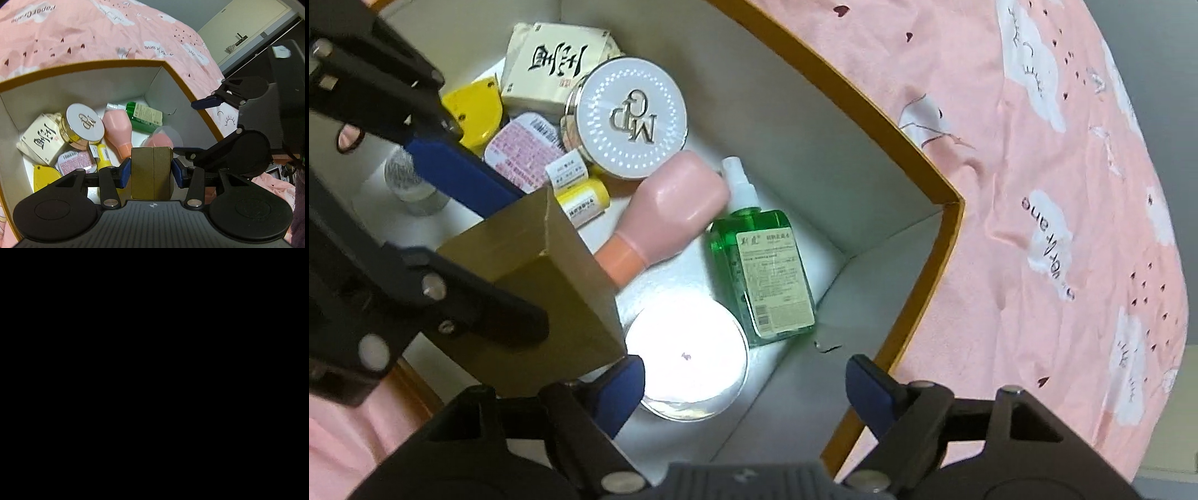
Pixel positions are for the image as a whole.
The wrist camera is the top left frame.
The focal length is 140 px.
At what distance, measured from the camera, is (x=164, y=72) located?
266mm

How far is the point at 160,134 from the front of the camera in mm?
237

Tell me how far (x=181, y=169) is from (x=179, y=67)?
483mm

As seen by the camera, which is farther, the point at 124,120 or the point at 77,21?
the point at 77,21

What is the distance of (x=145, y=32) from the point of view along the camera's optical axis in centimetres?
54.7

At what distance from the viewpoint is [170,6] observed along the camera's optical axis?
5.034ft

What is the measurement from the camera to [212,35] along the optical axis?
184.7 centimetres

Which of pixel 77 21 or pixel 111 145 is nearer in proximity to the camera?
pixel 111 145

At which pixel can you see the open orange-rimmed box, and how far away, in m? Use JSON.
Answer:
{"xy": [122, 64], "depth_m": 0.205}

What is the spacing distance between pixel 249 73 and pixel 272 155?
6.791ft

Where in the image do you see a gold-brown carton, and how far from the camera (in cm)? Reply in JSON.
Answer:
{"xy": [152, 172], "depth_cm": 12.8}

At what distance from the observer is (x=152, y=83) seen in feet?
0.984

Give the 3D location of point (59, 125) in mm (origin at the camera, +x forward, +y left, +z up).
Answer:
(181, 142, 2)

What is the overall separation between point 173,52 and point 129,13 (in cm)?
32.1

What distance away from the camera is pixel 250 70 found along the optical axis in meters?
1.536

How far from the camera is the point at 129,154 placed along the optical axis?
22.6cm

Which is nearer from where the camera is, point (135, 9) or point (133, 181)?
point (133, 181)

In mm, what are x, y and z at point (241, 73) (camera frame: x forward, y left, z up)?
(1654, -1287, 775)

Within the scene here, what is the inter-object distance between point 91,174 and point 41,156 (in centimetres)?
12.6

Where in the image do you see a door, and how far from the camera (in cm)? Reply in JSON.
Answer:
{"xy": [246, 32], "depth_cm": 138.5}
